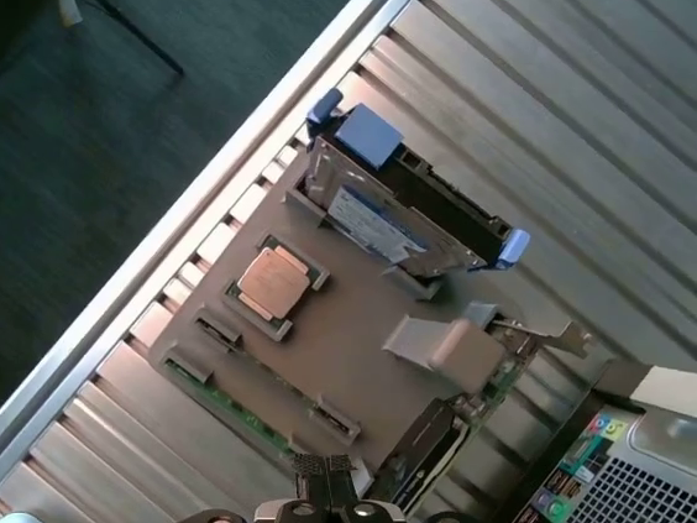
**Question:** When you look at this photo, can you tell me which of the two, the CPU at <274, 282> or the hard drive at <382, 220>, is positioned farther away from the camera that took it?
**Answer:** the CPU

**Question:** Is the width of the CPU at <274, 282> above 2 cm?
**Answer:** yep

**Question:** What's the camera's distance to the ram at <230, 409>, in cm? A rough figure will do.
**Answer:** approx. 34 cm

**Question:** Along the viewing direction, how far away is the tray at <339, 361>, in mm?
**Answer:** approx. 371 mm

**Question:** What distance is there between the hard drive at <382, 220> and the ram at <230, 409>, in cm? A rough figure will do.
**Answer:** approx. 17 cm

